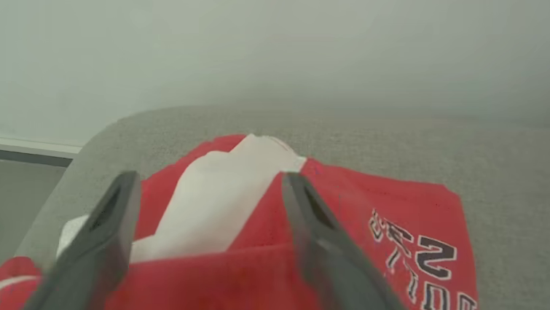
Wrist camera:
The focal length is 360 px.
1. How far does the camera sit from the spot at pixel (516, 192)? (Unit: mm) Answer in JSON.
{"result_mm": 223}
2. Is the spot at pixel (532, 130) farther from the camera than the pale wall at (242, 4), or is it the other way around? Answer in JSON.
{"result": "pale wall at (242, 4)"}
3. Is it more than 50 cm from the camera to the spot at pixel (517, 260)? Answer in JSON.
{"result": false}
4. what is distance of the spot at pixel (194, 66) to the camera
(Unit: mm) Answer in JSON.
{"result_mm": 421}
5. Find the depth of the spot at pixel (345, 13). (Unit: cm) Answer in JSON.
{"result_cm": 37.0}
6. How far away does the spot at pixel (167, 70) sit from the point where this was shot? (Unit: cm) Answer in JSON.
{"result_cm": 42.7}
